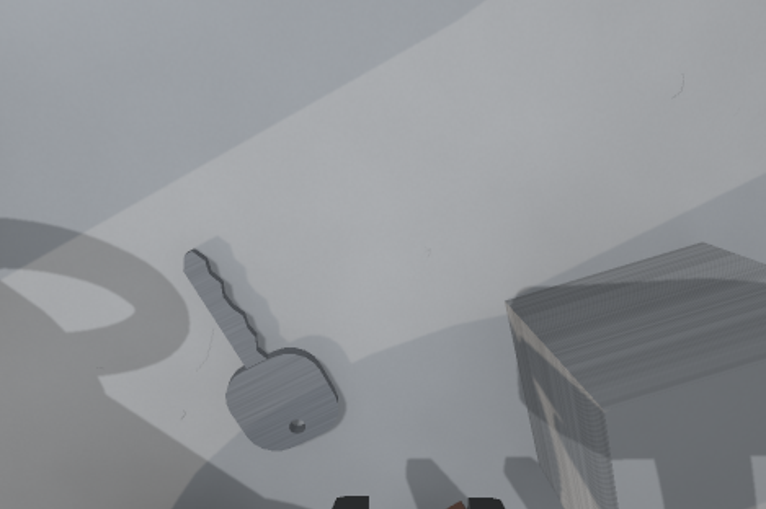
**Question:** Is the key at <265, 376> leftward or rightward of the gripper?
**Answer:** left

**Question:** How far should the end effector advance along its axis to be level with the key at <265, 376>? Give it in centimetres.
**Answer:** 2.8

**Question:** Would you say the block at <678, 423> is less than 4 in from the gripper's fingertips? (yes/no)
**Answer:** Yes

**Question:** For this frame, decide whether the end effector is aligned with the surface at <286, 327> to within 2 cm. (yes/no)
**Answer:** No

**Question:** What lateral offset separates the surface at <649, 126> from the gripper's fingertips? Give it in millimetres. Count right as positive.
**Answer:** 52

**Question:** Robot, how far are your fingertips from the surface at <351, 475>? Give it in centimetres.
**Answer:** 4.1

